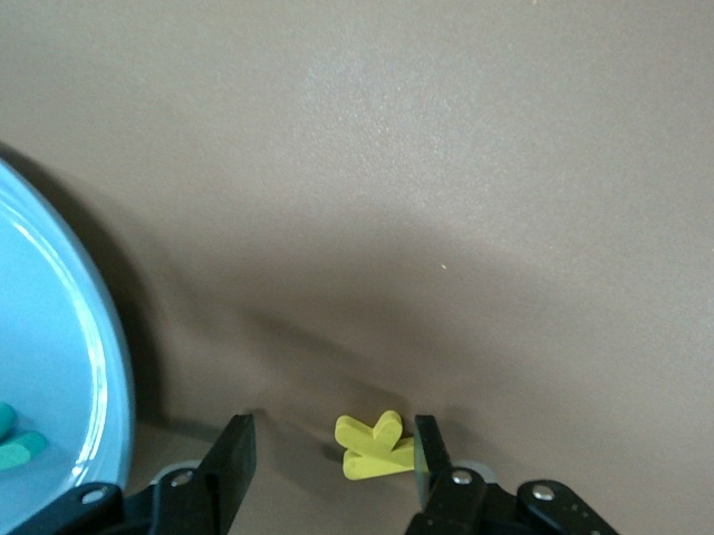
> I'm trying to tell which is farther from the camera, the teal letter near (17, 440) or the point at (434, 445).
The teal letter near (17, 440), by depth.
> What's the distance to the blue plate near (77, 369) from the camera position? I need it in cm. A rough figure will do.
It's 16 centimeters away.
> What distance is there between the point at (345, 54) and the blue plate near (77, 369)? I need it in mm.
roughly 145 millimeters
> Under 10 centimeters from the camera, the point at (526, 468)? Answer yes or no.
no
